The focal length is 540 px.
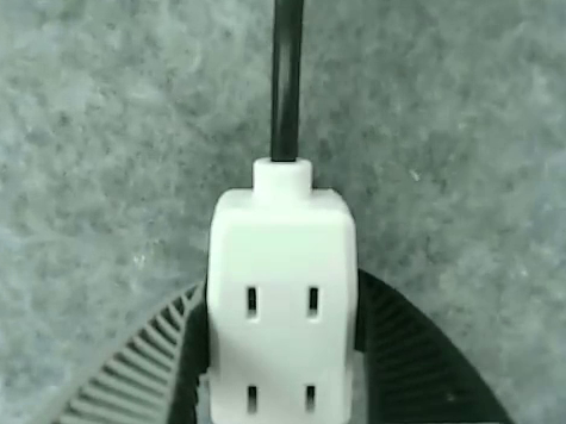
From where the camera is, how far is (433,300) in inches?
5.68

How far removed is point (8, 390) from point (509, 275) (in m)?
0.138

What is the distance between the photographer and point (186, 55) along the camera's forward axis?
0.120m

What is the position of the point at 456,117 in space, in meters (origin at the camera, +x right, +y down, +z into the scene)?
(0.041, -0.022, 0.127)

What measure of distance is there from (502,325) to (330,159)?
0.065 m

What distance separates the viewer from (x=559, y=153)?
0.130 meters

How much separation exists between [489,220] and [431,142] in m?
0.026

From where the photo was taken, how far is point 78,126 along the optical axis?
0.406ft

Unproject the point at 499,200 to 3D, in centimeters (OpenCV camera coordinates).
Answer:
(5.3, -0.3, 13.4)

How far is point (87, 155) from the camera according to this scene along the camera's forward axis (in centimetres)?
12.7

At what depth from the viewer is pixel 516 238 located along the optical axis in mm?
137

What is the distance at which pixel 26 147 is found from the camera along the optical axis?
12.5 cm

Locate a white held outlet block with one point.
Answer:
[281, 255]

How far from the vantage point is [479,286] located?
0.142m

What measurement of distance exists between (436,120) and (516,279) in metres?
0.048

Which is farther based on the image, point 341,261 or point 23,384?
point 23,384
